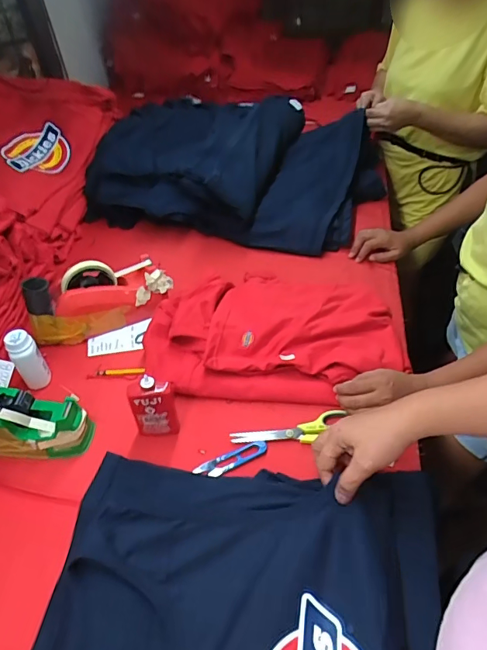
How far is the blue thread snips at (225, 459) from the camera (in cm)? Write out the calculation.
Edges: (194, 474), (266, 443)
True size ≈ 10.7 cm
Apparent size = sqrt((266 - 194)^2 + (474 - 443)^2) = 78 px
Focal length ≈ 450 px
Depth = focal length * true size / apparent size = 450 * 10.7 / 78 = 61.7 cm
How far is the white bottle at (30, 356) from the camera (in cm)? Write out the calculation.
Edges: (11, 331), (43, 388)
True size ≈ 9.9 cm
Apparent size = sqrt((43 - 11)^2 + (388 - 331)^2) = 65 px
Depth = focal length * true size / apparent size = 450 * 9.9 / 65 = 68.5 cm
